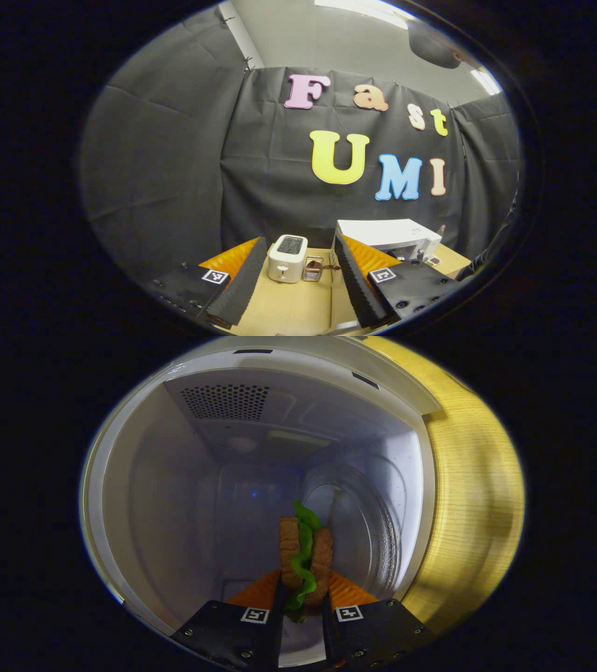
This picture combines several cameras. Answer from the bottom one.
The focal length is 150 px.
the sandwich at (304, 555) camera range	102 mm
camera range to the point at (328, 563)	102 mm
distance from camera to the point at (375, 584)	102 mm
depth reading for the point at (247, 595)	76 mm
